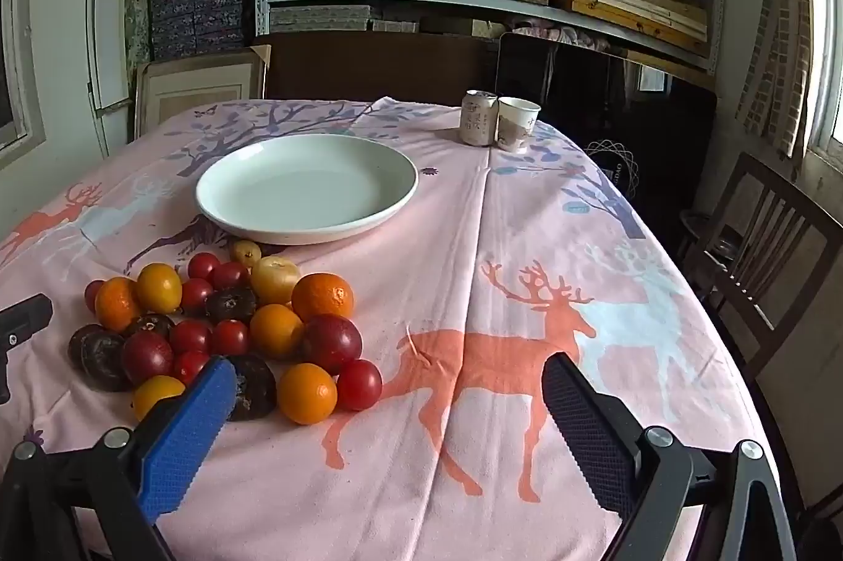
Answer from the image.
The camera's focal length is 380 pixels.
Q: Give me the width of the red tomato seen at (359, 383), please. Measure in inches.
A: 1.1 inches.
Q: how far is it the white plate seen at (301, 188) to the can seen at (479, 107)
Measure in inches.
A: 13.3 inches.
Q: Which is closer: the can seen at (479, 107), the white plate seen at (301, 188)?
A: The white plate.
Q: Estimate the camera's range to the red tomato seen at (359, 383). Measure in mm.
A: 216 millimetres.
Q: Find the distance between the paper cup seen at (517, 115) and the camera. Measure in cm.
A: 57.6 centimetres.
